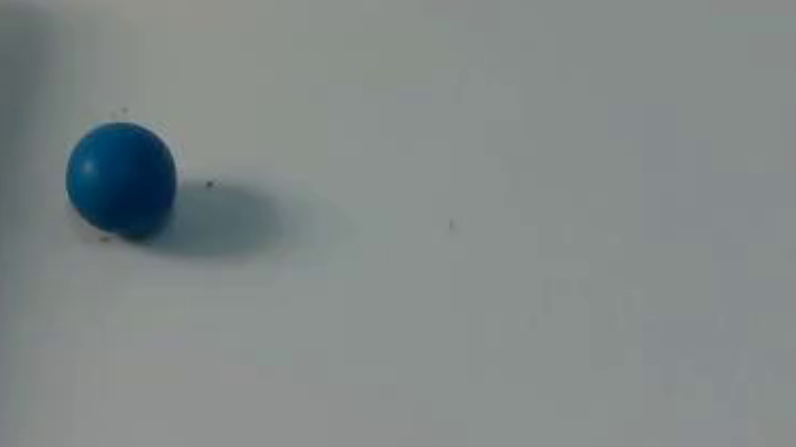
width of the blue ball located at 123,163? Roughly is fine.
about 4 centimetres
